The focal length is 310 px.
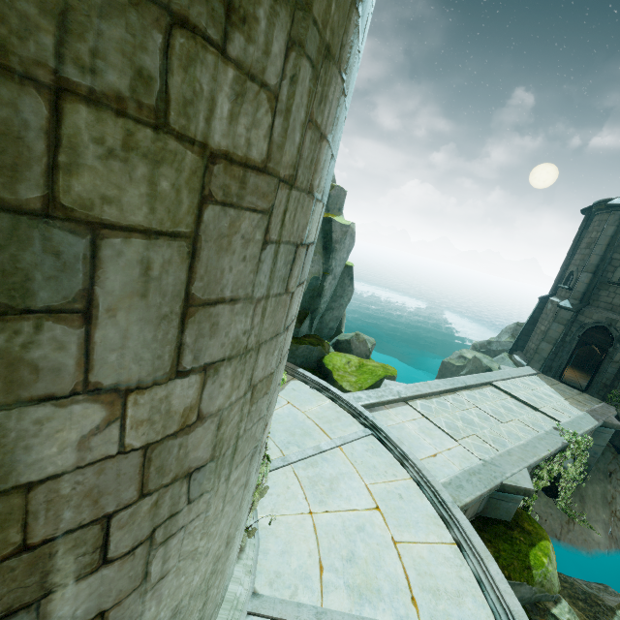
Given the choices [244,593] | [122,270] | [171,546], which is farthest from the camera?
[244,593]

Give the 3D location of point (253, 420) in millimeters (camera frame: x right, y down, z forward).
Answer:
(-485, 950, 2654)

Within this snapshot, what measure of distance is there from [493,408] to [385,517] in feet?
26.6

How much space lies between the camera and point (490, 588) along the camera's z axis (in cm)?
503

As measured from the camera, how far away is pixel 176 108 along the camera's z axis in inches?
46.9

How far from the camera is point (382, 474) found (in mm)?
7008

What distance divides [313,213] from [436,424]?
9315 millimetres

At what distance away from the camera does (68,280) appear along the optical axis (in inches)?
45.7

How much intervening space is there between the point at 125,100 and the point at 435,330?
3233 inches

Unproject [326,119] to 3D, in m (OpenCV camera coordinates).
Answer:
(0.12, -1.29, 2.10)

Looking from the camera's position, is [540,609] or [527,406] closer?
[540,609]

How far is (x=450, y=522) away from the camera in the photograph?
6.10 meters

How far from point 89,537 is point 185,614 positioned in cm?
179

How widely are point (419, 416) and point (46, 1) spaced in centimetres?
1099

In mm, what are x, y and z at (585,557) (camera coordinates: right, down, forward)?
(11224, 10080, 12625)

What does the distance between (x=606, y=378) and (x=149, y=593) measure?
21160mm

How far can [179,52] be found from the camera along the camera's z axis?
3.75 feet

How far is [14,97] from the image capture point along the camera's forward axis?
912 mm

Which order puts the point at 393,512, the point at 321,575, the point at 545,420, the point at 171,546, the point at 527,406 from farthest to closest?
1. the point at 527,406
2. the point at 545,420
3. the point at 393,512
4. the point at 321,575
5. the point at 171,546

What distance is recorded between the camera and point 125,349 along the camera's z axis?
4.60 feet

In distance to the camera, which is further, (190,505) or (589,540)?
(589,540)

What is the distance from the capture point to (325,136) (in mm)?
2148

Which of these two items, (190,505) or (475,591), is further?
(475,591)
